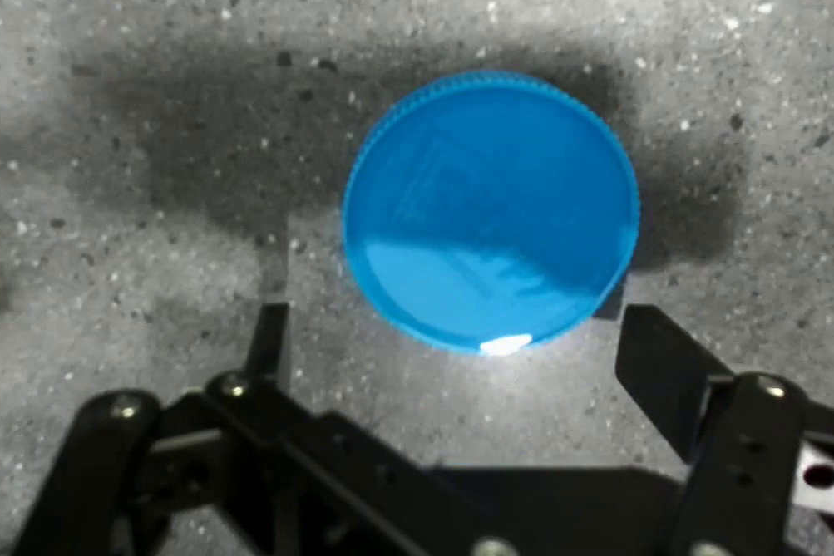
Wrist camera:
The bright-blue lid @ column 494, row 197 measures 6 centimetres across.
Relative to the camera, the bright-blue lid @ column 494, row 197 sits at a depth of 13 centimetres.
